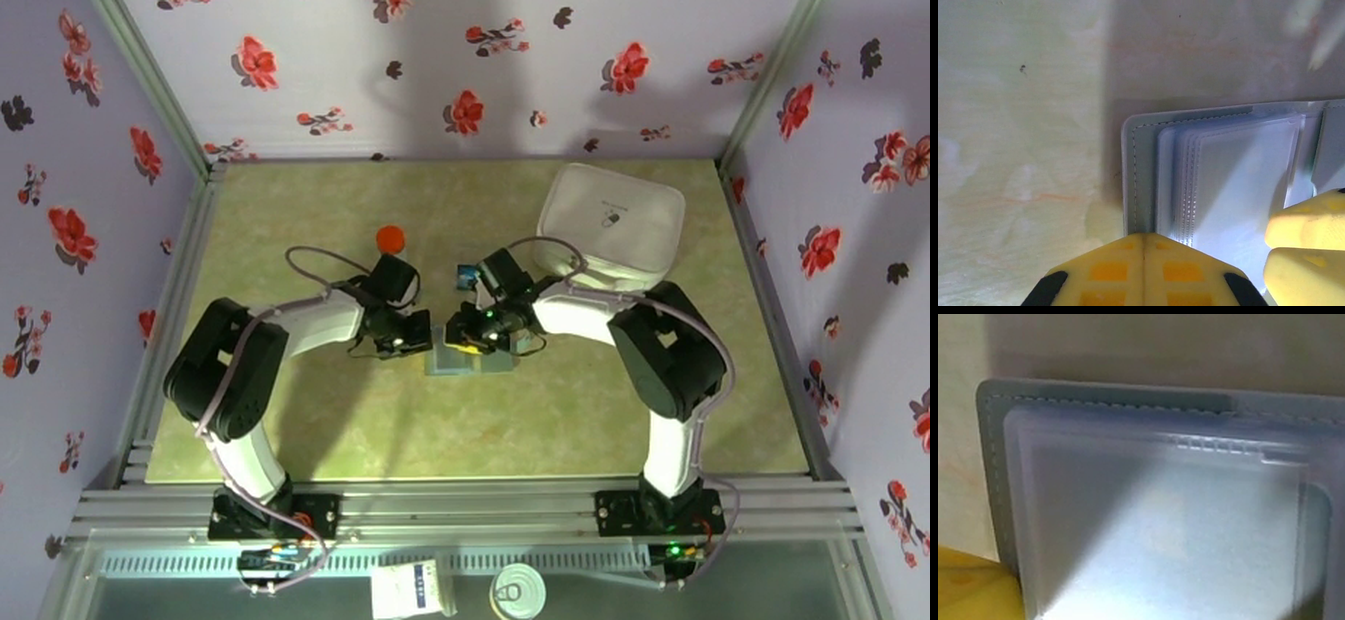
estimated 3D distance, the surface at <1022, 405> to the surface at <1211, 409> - 1.6in
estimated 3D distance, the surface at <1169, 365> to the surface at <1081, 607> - 1.9in
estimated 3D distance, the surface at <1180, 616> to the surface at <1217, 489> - 0.9in
